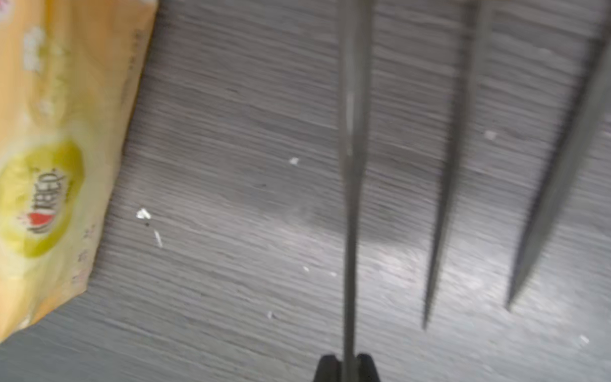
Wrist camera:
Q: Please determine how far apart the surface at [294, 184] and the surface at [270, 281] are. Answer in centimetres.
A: 4.1 cm
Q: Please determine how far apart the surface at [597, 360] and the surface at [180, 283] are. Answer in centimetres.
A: 16.7 cm
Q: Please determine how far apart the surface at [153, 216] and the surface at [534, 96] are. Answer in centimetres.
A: 14.4 cm
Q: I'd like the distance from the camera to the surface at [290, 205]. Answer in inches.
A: 5.0 in
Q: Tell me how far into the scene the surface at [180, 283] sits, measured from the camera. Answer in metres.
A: 0.151 m
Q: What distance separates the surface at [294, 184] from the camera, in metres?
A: 0.125 m
